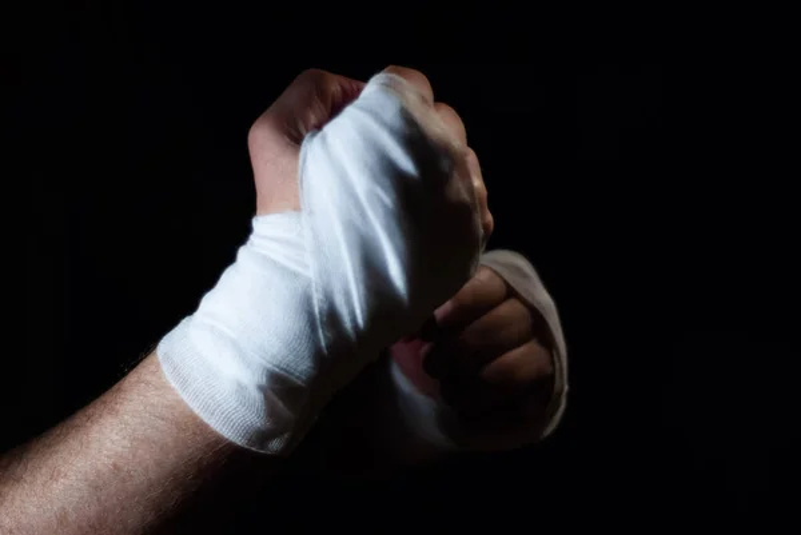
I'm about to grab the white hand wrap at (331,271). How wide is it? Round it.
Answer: Probably around 0.09 m.
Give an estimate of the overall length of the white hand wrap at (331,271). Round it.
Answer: Maybe 0.17 m.
